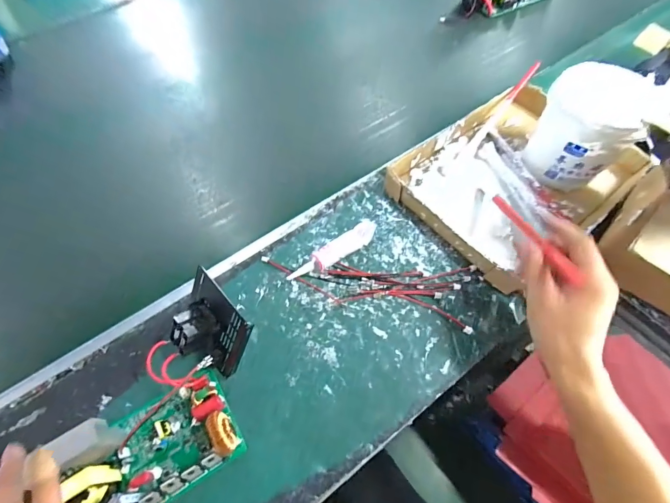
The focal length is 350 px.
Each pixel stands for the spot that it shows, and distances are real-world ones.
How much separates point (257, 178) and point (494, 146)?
1.018 metres

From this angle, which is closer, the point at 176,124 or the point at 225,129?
the point at 176,124

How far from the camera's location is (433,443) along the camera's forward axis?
1.008m

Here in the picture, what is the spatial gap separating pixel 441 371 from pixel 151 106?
1.127 m

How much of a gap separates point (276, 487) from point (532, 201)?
44.9 cm

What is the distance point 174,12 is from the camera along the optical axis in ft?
3.179

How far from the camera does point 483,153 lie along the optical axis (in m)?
0.534

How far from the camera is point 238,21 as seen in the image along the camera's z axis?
41.03 inches

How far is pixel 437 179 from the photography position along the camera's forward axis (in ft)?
1.714

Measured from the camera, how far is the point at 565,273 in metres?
0.307

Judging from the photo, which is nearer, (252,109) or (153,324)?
(153,324)

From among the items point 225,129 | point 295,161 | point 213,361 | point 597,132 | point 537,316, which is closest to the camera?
point 537,316

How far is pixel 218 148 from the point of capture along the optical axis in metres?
1.242

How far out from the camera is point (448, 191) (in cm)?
51.3

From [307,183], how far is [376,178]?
0.895 metres

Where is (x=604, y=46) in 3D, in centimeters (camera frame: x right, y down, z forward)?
(54.7, -41.6, 71.7)

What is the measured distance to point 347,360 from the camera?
397 millimetres

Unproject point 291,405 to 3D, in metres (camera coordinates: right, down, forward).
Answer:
(-0.046, 0.163, 0.374)

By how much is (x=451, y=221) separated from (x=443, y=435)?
30.74 inches

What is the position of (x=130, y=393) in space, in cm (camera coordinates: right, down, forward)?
(-22.5, 15.7, 38.9)

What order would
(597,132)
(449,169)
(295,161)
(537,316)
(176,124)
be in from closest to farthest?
(537,316)
(597,132)
(449,169)
(176,124)
(295,161)

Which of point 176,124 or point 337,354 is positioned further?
point 176,124

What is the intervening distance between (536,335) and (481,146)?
12.96 inches
